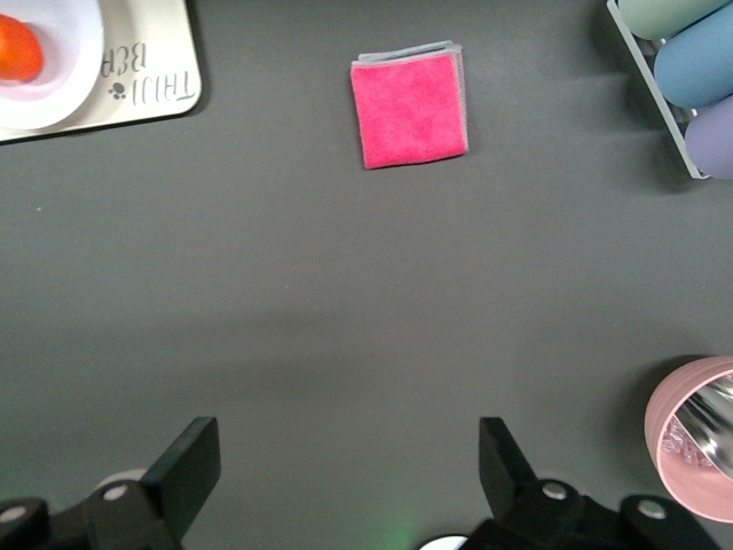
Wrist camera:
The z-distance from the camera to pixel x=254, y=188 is 54.6cm.
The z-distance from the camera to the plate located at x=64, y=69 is 51.9cm.
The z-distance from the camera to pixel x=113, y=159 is 55.2cm.
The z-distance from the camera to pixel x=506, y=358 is 57.2cm.
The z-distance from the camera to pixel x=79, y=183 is 56.2cm.
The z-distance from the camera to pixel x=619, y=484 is 60.2cm.
